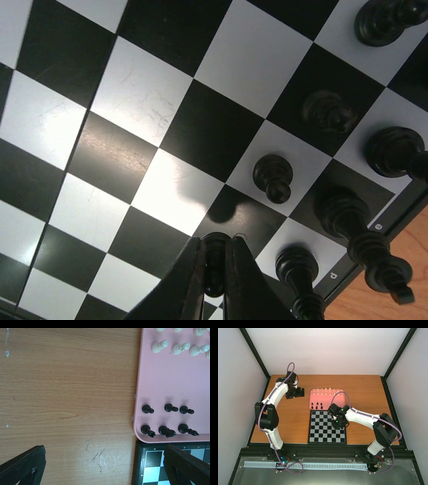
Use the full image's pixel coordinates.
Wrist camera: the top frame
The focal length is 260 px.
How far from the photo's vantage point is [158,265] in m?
0.129

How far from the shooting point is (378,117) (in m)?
0.098

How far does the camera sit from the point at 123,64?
0.099 metres

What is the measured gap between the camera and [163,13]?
9.3cm

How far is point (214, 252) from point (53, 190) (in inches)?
3.22

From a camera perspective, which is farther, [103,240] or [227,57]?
[103,240]

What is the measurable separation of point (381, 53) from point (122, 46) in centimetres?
9.3

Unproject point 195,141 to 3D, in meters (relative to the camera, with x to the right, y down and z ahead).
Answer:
(-0.008, -0.007, 0.107)

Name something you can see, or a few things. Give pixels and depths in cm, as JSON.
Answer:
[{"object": "small black pawn", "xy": [214, 280], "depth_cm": 8.4}, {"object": "black-and-white checked chessboard", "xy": [147, 93], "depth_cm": 10.2}]

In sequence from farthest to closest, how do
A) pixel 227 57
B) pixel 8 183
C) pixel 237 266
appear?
pixel 8 183 → pixel 227 57 → pixel 237 266

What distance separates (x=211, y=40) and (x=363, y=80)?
5.7 centimetres

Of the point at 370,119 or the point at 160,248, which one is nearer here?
the point at 370,119

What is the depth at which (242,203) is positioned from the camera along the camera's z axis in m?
0.114

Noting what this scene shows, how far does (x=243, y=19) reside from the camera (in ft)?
0.299

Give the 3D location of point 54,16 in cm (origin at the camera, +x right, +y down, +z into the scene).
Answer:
(-5.9, -5.3, 9.6)

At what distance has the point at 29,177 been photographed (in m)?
0.119

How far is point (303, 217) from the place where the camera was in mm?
114

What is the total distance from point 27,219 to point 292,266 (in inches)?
5.00
